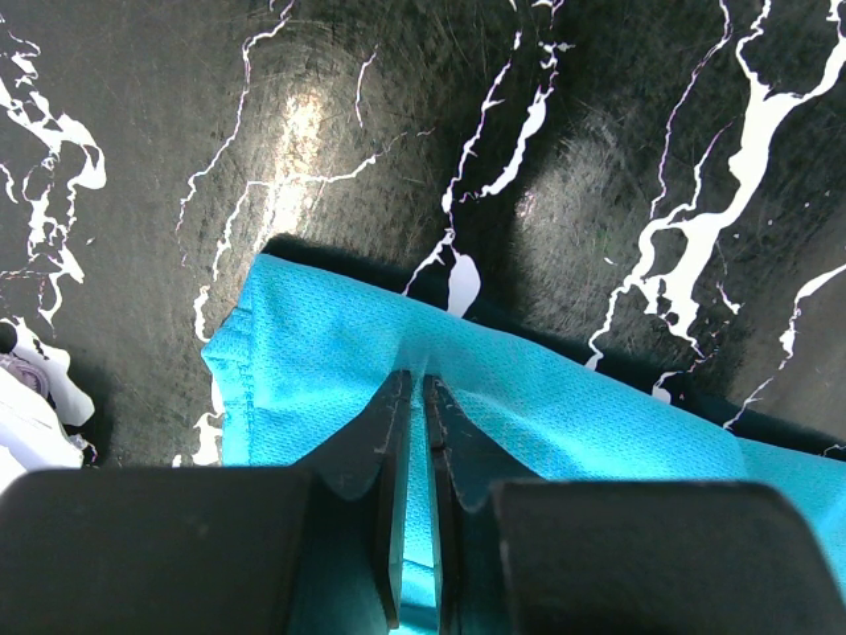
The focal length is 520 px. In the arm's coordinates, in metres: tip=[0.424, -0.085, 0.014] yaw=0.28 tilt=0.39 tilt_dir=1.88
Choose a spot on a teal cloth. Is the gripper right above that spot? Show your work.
Teal cloth: at (312, 338)
Where the gripper would land: (418, 389)
Gap right in the picture ≈ -0.028 m
Gap up in the picture ≈ 0.018 m
Picture right, in the arm's axes = (cos(yaw), sin(yaw)) = (cos(0.28), sin(0.28)) = (0.961, 0.276)
Picture up, in the arm's axes = (-sin(yaw), cos(yaw)) = (-0.276, 0.961)
Move = gap right * picture right + gap up * picture up = -0.028 * (0.961, 0.276) + 0.018 * (-0.276, 0.961) = (-0.032, 0.010) m
Target = tip + move = (0.424, -0.085) + (-0.032, 0.010) = (0.392, -0.075) m
Distance to move = sqrt((-0.032)^2 + 0.010^2) = 0.034 m
Lined up (within 0.02 m)? 0.034 >= 0.02, so no
